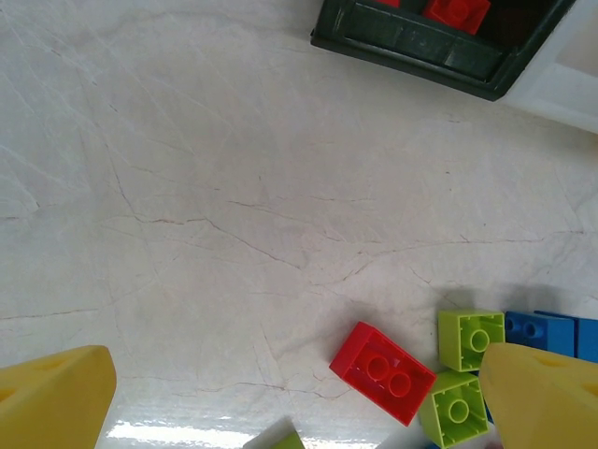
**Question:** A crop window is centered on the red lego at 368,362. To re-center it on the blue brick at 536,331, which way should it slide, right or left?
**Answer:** Right

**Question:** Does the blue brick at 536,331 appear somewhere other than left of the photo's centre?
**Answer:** Yes

